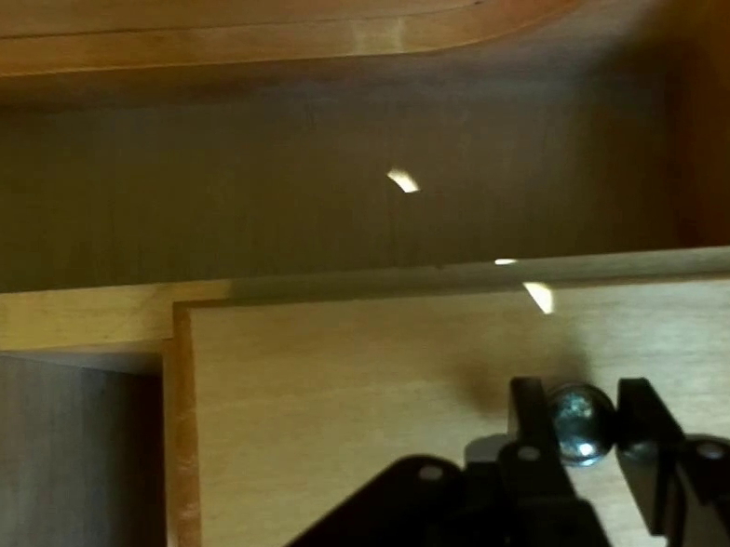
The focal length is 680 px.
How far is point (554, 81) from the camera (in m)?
0.374
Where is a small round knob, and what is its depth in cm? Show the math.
Location: (581, 429)
Endpoints: (581, 383), (588, 465)
Size in pixels = sqrt((588 - 581)**2 + (465 - 383)**2) = 82 px
Actual size ~ 2.1 cm
Depth = focal length * actual size / size in pixels = 680 * 2.1 / 82 = 17.4 cm
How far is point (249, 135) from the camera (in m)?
0.368
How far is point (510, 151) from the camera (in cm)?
37.0
